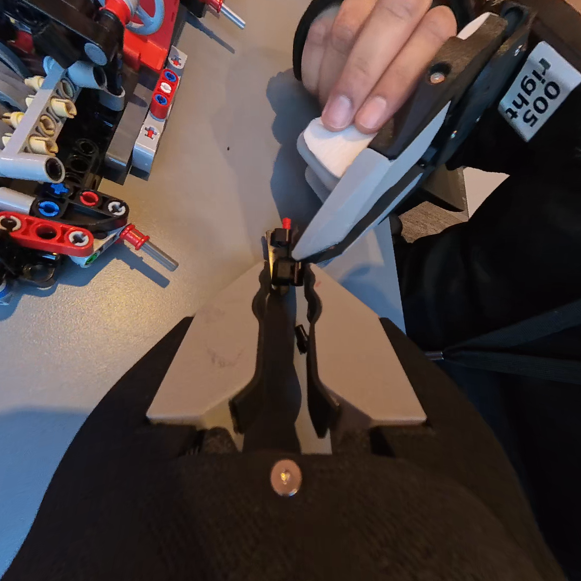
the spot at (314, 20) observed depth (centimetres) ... 15.7
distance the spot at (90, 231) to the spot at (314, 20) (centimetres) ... 17.3
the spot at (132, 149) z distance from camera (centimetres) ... 11.8
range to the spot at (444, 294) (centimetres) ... 27.3
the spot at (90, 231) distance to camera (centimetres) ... 9.2
